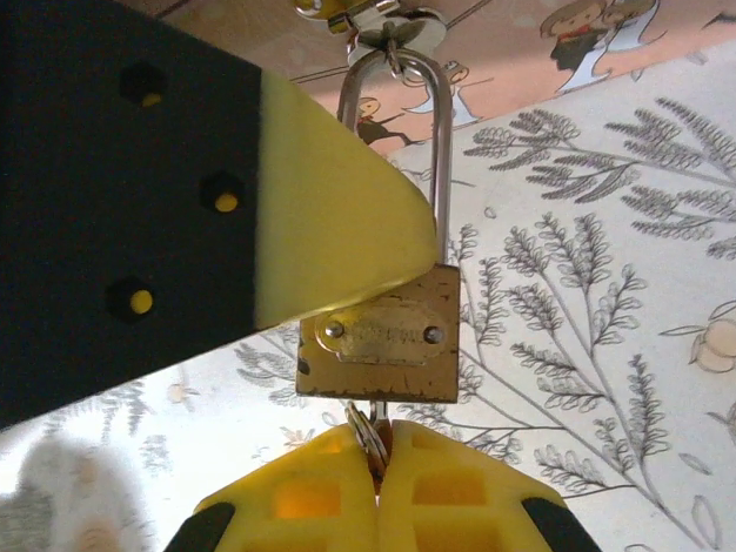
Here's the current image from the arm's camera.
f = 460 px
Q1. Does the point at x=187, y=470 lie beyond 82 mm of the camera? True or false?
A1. true

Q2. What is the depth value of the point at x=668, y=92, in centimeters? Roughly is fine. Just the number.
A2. 12

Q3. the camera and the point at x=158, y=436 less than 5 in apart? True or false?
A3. false

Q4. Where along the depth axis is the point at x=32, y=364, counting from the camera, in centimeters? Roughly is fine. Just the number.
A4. 5

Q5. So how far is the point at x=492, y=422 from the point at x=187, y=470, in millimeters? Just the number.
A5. 126

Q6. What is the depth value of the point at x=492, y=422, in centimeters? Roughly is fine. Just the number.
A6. 13

